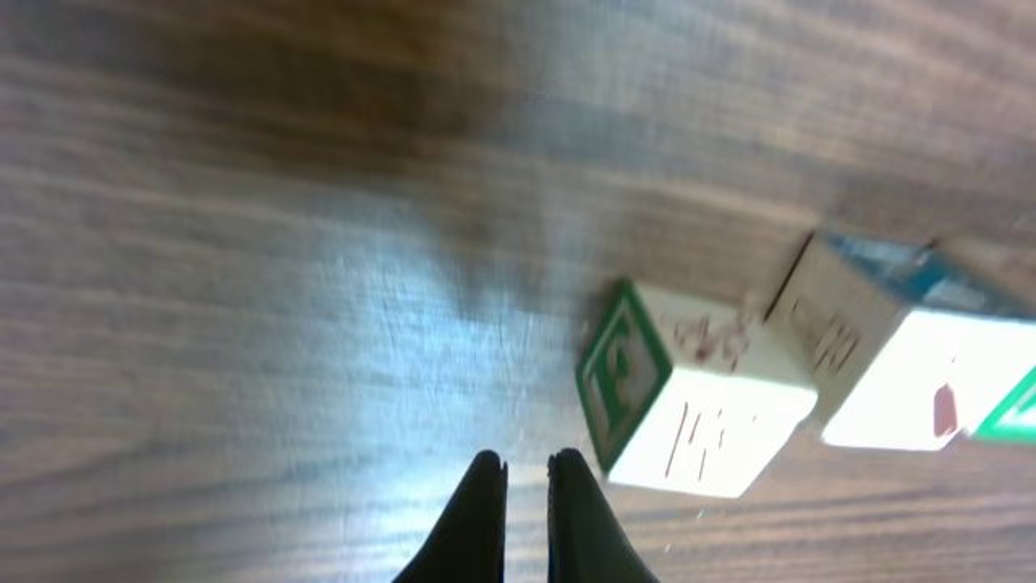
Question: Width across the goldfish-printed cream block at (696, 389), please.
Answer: about 0.045 meters

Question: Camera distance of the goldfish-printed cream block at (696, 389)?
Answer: about 0.093 meters

